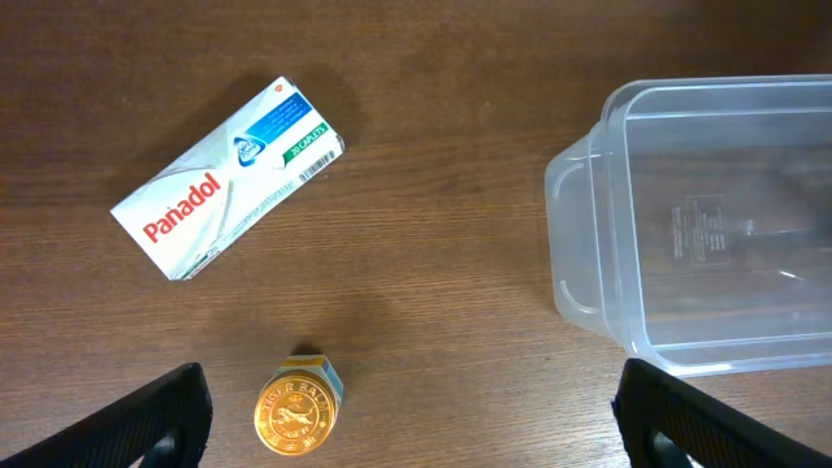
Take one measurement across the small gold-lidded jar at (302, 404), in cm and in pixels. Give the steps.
Actual size ≈ 3.7 cm
Opposite edges: (265, 386), (334, 421)
Size in the image = √((334 - 265)² + (421 - 386)²) = 77 px
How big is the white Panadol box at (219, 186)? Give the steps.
Actual size ≈ 11.8 cm
Opposite edges: (144, 249), (314, 109)
Size in the image = √((314 - 144)² + (249 - 109)²) = 220 px
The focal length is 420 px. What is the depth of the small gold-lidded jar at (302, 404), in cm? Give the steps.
Distance = focal length · actual size / size in the image = 420 · 3.7 / 77 = 20.2 cm
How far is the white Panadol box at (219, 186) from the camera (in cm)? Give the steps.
Distance = focal length · actual size / size in the image = 420 · 11.8 / 220 = 22.5 cm
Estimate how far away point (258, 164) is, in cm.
23.2
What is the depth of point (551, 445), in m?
0.272
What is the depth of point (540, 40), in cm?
29.1
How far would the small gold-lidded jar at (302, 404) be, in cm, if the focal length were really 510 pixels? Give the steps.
Distance = focal length · actual size / size in the image = 510 · 3.7 / 77 = 24.5 cm
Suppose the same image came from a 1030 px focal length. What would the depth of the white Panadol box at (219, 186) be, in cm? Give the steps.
Distance = focal length · actual size / size in the image = 1030 · 11.8 / 220 = 55.2 cm
